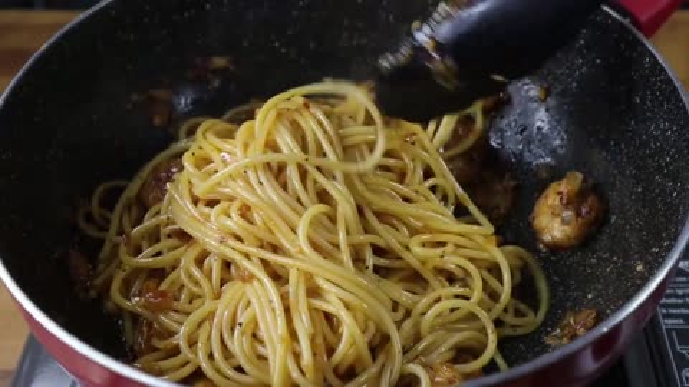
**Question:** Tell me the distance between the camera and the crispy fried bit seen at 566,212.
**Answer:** About 21.9 inches.

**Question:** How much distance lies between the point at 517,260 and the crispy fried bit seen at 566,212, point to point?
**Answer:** About 1.1 inches.

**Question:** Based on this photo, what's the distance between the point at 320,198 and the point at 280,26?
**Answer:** About 3.5 inches.

